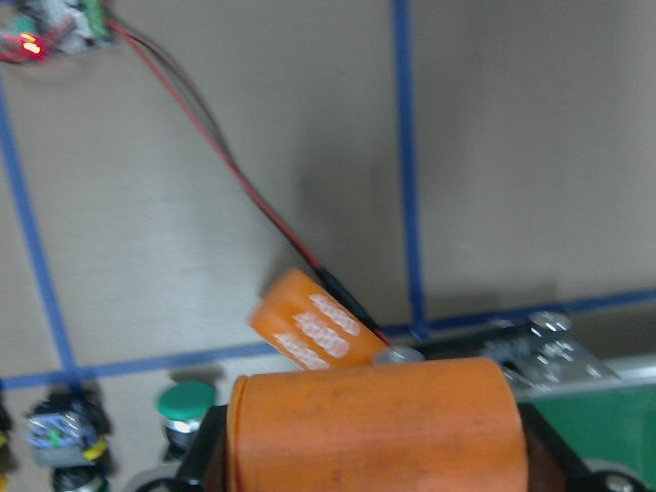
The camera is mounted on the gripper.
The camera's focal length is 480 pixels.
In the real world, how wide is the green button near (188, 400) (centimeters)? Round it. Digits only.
4
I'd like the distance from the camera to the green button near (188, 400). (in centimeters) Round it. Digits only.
31
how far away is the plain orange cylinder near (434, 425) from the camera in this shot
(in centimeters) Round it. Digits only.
13
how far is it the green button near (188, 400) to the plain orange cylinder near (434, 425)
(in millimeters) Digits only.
220
